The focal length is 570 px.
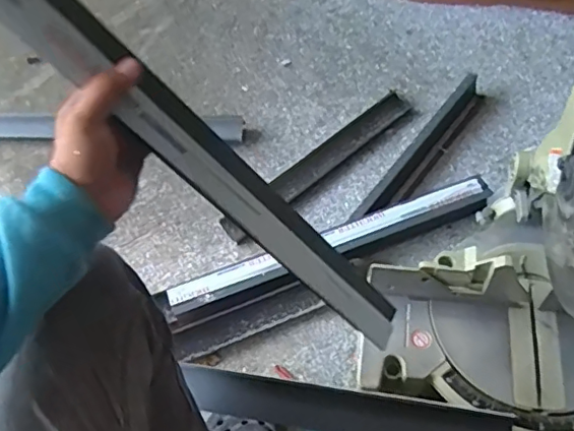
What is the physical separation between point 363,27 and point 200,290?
2.364ft

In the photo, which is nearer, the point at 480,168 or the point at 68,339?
the point at 68,339

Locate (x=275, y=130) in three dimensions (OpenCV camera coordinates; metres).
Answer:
(-0.021, -0.166, 1.109)

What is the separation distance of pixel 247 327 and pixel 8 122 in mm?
688

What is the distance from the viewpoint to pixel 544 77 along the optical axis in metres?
1.118

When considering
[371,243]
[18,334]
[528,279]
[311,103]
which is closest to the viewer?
[18,334]

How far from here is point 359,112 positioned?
110.7 cm

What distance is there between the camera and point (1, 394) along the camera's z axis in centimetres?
43.7

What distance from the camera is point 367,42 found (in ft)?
4.003

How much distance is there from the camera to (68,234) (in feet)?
1.335

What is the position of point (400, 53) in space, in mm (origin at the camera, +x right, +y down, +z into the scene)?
(241, -342, 1184)

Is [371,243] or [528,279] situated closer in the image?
[528,279]

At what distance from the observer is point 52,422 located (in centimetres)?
43.7

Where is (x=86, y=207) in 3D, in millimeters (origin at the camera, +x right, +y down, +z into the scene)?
(-146, -6, 421)

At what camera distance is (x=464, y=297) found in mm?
781

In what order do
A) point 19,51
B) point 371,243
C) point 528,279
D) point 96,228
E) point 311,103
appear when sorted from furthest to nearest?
point 19,51
point 311,103
point 371,243
point 528,279
point 96,228

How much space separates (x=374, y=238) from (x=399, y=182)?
0.138m

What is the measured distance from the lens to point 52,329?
0.469m

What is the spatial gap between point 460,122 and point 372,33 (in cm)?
31.0

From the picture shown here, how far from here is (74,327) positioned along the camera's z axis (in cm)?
48.1

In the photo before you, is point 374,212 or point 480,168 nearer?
point 374,212

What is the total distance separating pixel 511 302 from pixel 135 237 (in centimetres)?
62.5

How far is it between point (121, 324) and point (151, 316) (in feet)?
0.132
